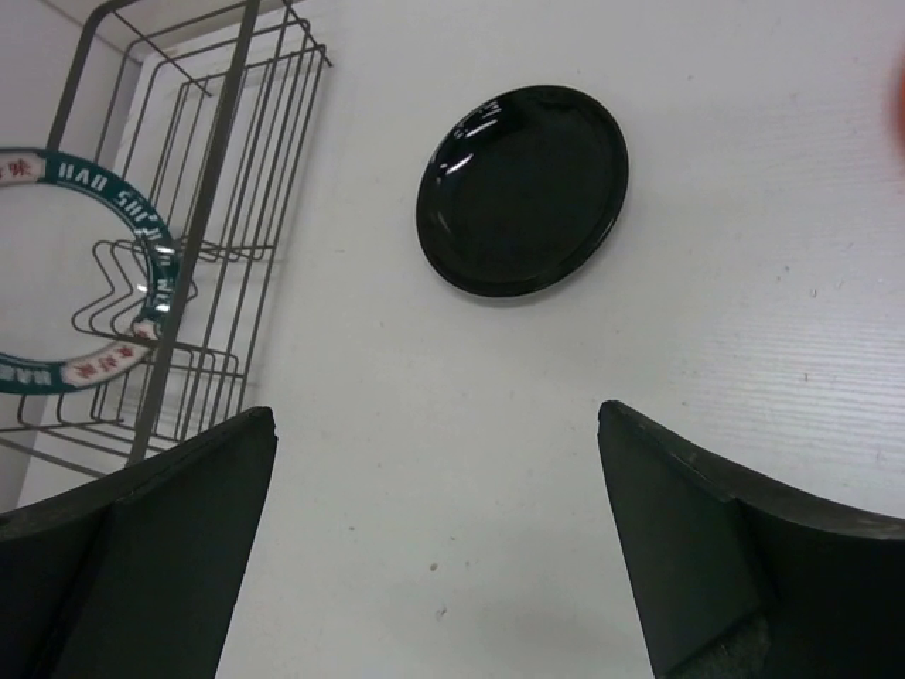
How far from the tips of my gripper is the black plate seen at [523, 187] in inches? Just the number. 10.5
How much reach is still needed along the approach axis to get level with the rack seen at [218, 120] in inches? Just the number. 11.3
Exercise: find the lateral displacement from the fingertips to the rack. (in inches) 6.2 left
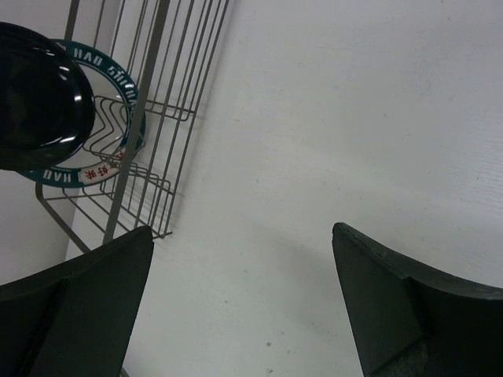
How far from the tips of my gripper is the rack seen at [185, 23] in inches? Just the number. 14.2
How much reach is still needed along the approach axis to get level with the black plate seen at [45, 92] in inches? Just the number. 9.2
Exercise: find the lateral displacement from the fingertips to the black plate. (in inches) 9.1 left
